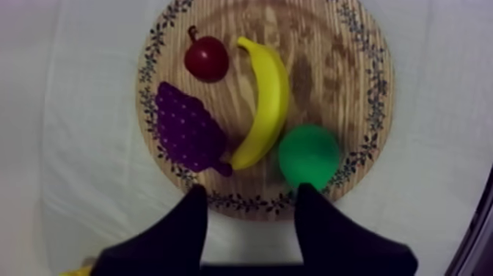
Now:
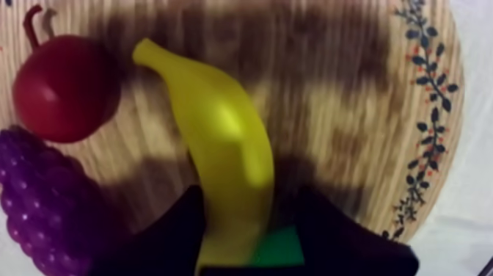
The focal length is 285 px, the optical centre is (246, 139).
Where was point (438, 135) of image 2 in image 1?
[380, 75]
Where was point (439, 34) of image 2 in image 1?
[366, 26]
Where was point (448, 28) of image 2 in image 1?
[371, 23]
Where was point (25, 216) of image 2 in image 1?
[175, 114]
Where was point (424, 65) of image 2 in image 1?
[361, 41]
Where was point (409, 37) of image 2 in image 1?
[351, 31]
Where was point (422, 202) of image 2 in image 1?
[383, 116]
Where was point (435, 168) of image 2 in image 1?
[384, 94]
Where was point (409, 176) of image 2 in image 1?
[369, 99]
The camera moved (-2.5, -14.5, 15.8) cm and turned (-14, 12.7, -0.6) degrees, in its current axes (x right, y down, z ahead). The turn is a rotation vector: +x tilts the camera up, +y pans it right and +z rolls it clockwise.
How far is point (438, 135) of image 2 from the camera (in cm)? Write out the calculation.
In image 1: (380, 75)
Lens distortion: too large to triangulate
Depth ≈ 14.3 cm
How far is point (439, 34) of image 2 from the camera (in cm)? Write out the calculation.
In image 1: (366, 26)
Lens distortion: too large to triangulate
Depth ≈ 11.9 cm
